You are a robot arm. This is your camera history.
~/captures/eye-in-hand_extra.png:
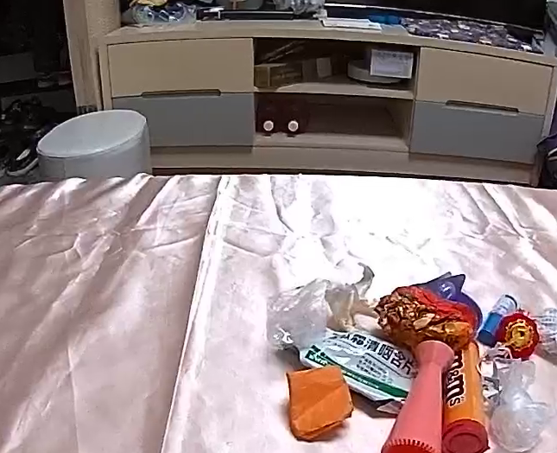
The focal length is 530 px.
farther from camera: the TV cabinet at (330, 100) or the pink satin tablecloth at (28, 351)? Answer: The TV cabinet.
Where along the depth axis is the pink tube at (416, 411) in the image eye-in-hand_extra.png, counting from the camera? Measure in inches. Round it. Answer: Approx. 12 inches.
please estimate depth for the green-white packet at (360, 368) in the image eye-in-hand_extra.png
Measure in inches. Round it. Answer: Approx. 14 inches.
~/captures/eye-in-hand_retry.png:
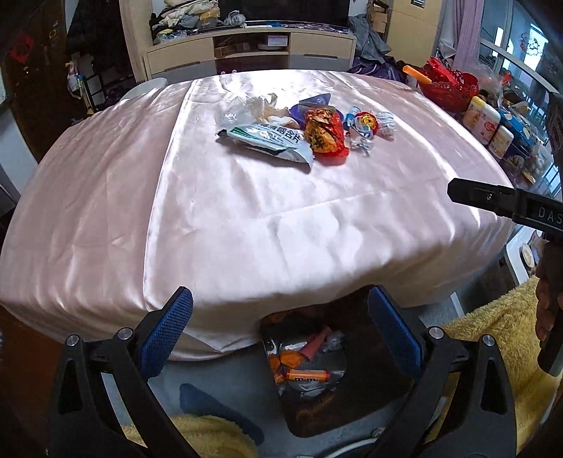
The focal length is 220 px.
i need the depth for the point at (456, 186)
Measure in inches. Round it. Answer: Approx. 5 inches.
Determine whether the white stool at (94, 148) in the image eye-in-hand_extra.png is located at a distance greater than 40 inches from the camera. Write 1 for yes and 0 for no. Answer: 1
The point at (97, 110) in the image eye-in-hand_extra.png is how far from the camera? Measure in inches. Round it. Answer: Approx. 65 inches.
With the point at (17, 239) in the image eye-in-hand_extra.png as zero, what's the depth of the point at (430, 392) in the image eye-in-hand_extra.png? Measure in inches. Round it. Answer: Approx. -10 inches.
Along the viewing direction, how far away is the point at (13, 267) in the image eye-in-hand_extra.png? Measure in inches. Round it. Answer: Approx. 20 inches.
